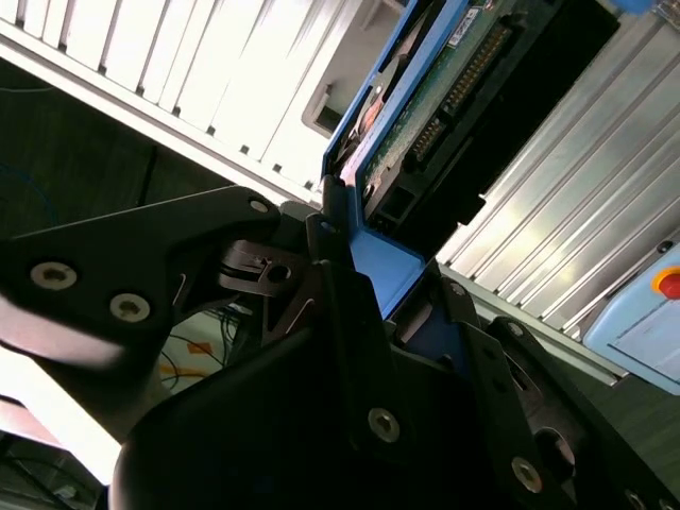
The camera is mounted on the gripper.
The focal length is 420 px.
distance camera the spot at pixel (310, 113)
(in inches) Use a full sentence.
The spot at pixel (310, 113) sits 16.4 inches from the camera.
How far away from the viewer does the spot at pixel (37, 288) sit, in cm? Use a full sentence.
In this image, the depth of the spot at pixel (37, 288) is roughly 6.5 centimeters.
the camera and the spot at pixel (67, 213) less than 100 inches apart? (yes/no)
yes
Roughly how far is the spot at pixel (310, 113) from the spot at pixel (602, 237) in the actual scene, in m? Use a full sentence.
The distance of the spot at pixel (310, 113) from the spot at pixel (602, 237) is about 0.371 meters.
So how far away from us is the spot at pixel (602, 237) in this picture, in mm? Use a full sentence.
From where the picture was taken, the spot at pixel (602, 237) is about 496 millimeters away.
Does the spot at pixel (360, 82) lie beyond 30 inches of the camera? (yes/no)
no
